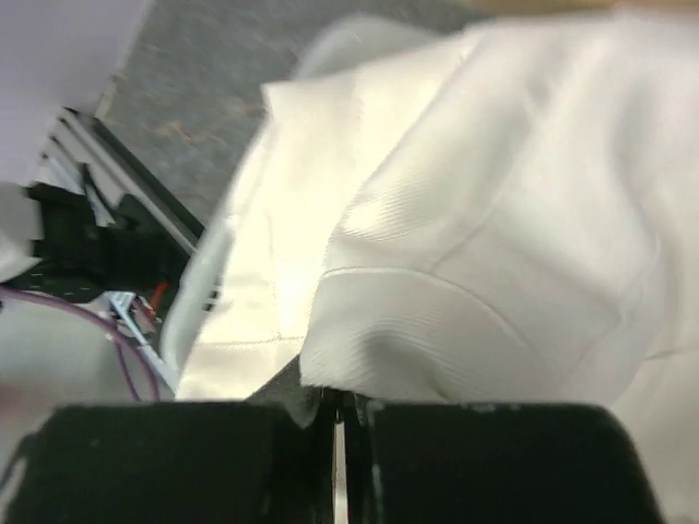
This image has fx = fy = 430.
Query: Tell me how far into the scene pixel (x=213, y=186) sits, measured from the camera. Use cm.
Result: 43.7 centimetres
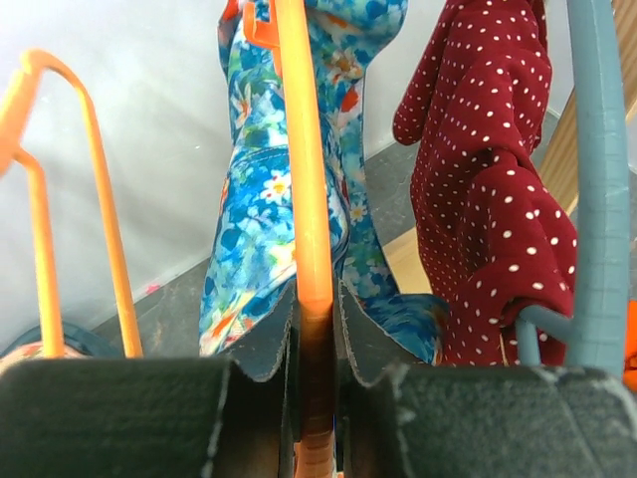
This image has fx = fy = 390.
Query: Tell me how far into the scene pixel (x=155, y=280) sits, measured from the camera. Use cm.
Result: 65.7 centimetres
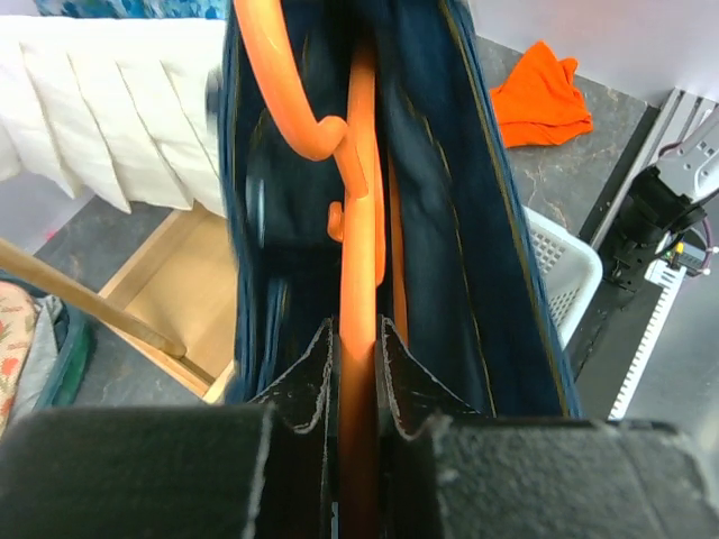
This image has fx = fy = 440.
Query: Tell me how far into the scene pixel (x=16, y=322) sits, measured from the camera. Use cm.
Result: 55.0 centimetres
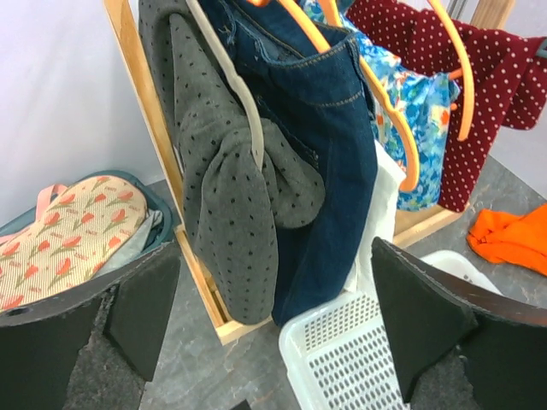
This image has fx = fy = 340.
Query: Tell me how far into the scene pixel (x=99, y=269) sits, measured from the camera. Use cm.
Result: 56.9 centimetres
